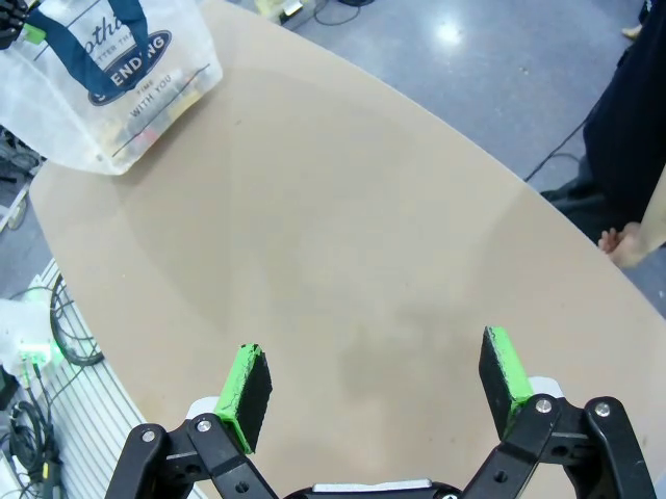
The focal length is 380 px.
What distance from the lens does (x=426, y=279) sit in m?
0.445

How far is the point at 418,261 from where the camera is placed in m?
0.452

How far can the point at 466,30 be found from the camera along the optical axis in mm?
1526

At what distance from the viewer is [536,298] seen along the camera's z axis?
0.415 meters

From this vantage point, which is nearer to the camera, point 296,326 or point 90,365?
point 296,326

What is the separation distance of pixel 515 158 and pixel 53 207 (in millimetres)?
1501

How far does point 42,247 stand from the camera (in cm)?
158.4

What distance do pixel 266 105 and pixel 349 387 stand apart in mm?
427

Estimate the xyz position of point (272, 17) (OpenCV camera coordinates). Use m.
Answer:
(-0.315, -1.222, 1.626)

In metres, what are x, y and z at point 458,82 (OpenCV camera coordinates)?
(0.545, -0.765, 1.465)

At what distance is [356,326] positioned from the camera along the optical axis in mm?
444

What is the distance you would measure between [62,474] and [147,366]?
1.811 ft

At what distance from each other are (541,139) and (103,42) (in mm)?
1515

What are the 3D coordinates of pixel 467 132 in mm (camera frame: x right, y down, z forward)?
(541, -504, 1400)

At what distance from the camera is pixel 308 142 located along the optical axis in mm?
518

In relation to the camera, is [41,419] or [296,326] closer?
[296,326]

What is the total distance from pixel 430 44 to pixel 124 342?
1.726 metres

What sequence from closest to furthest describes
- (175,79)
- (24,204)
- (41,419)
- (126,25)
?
(126,25) → (175,79) → (41,419) → (24,204)

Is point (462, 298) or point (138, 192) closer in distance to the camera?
point (462, 298)

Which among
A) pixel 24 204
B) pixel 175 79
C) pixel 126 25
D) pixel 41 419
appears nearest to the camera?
pixel 126 25

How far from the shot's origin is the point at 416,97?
4.878 ft

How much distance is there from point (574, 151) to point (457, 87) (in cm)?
57.4

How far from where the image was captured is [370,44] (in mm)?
1606
